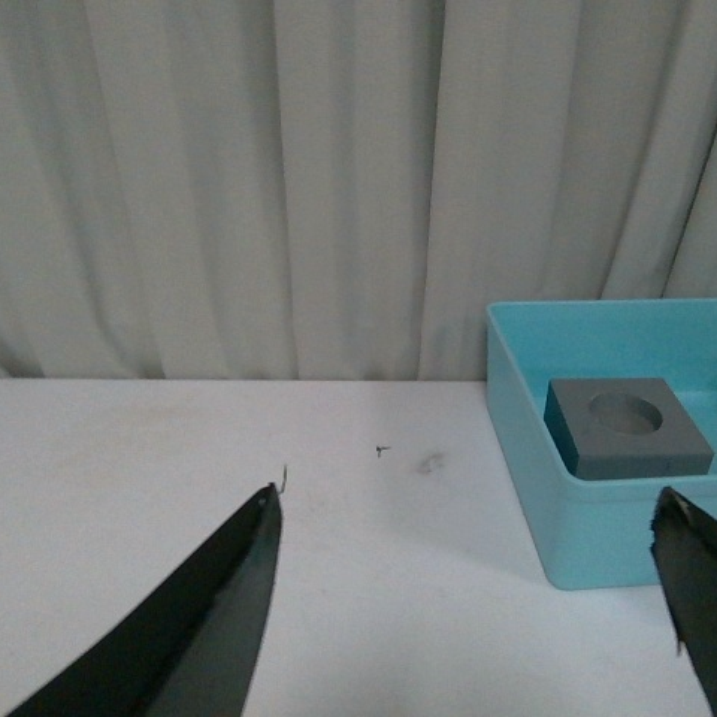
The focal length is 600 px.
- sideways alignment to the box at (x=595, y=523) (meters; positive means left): -0.106
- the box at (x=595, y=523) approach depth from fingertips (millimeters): 179
